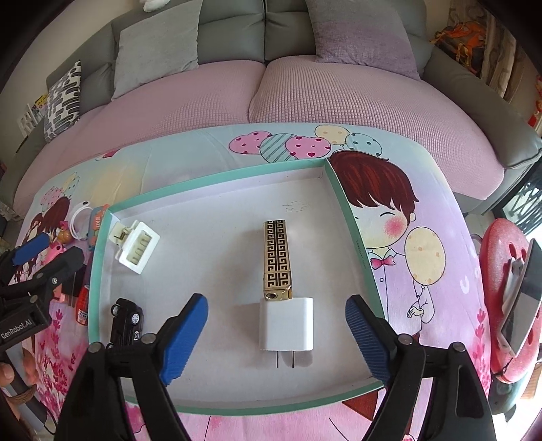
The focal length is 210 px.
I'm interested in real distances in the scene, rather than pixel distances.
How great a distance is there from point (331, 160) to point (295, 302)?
0.188 metres

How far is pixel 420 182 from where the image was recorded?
0.229 meters

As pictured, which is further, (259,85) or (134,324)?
(259,85)

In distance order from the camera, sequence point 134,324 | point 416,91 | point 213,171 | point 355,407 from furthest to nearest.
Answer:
point 416,91
point 213,171
point 134,324
point 355,407

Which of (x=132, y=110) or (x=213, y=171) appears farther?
(x=132, y=110)

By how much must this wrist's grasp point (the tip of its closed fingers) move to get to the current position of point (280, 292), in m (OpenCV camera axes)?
(0.003, 0.002, 0.017)

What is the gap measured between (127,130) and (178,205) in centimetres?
36.6

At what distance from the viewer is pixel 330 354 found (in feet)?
0.511

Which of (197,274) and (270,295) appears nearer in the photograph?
(270,295)

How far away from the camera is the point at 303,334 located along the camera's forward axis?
0.143 meters

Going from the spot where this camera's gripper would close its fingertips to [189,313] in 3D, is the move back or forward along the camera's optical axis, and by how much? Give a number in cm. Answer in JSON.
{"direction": "back", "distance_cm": 4.1}

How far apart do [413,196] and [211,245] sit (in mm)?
247

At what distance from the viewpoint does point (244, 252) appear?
203mm

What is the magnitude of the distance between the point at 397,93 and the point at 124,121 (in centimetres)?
73.6

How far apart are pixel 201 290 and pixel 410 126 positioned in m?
0.473

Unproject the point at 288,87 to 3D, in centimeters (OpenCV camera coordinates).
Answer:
(3.0, -34.7, 38.4)

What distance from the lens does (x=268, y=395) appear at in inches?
5.67

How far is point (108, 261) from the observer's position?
0.204 metres

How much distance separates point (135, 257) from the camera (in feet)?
0.624

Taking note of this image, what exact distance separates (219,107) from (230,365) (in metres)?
0.460

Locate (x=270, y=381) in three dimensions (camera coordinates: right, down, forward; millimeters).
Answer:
(-4, 122, 149)

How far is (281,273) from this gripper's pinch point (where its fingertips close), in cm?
2.7

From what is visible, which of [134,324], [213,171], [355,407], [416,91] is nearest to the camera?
[355,407]

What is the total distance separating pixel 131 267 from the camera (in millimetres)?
185

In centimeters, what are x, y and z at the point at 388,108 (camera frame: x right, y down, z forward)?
(24.8, -28.5, 33.6)

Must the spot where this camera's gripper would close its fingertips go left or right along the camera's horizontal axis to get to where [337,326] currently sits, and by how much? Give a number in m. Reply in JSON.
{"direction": "right", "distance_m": 0.054}

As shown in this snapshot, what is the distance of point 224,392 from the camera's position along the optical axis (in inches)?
5.74
